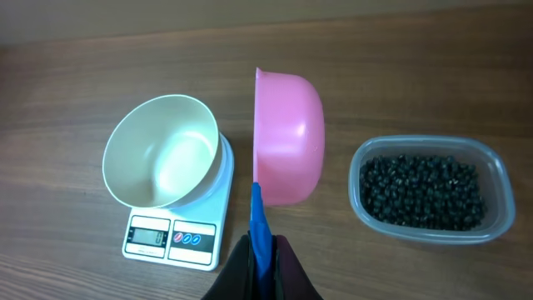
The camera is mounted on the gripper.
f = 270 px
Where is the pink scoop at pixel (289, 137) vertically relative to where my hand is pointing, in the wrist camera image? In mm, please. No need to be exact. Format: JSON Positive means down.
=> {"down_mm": -30}
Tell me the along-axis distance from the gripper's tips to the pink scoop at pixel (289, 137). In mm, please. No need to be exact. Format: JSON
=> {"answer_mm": 30}
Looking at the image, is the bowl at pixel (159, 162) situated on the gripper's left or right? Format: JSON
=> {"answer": "left"}
